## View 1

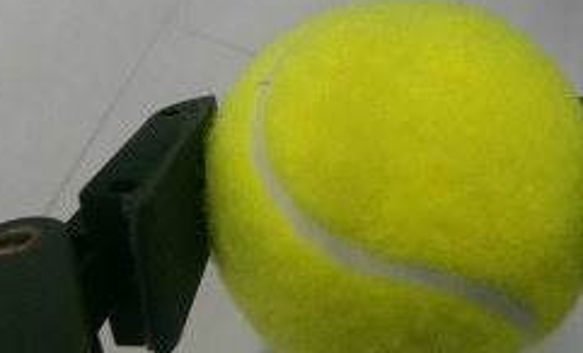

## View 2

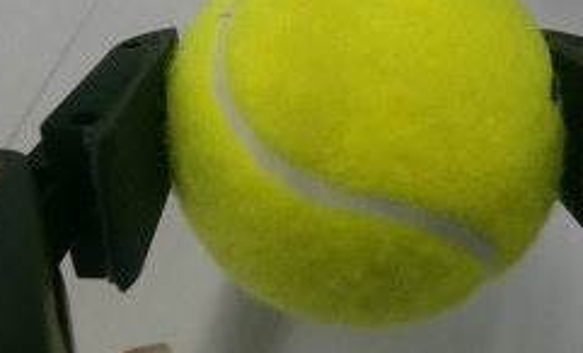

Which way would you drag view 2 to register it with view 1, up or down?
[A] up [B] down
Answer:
B
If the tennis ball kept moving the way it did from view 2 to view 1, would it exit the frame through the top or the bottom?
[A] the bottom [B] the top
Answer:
A
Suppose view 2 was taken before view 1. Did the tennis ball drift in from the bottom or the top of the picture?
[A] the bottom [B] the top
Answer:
B
